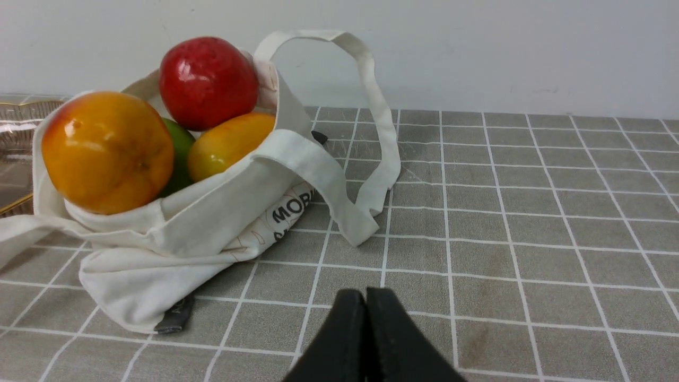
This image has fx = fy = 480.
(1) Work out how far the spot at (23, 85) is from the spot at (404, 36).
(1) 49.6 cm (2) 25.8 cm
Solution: 1
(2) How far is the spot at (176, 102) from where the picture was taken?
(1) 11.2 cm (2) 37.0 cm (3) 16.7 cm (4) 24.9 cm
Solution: 2
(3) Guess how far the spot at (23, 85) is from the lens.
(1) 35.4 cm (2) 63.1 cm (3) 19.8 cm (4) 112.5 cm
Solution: 2
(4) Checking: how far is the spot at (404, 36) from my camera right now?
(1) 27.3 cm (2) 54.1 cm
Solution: 2
